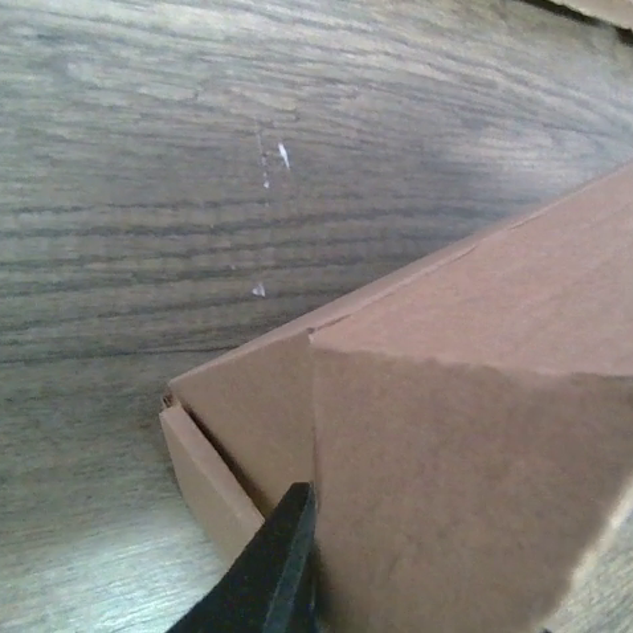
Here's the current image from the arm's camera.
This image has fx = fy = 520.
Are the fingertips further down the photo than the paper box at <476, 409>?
yes
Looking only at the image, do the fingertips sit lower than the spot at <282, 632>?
no
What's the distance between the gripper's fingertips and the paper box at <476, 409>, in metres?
0.047
